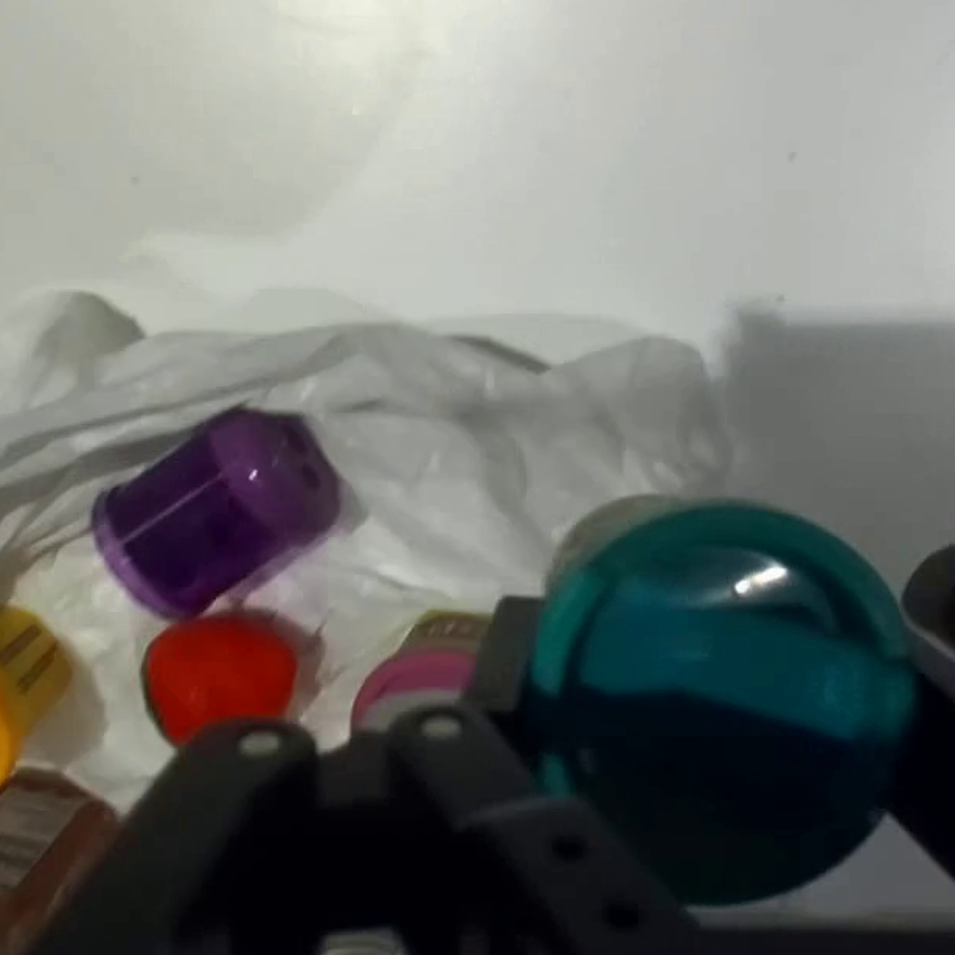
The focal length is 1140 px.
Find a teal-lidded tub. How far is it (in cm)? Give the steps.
Pixel: (721, 701)
Opposite edges: (570, 560), (879, 820)
Span in the image = √((879 − 570)² + (820 − 560)²) = 404 px
True span ≈ 5.2 cm
Depth = focal length × true span ÷ span in the image = 1140 × 5.2 ÷ 404 = 14.7 cm
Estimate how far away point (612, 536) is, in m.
0.152
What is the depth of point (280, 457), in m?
0.312
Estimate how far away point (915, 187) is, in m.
0.308
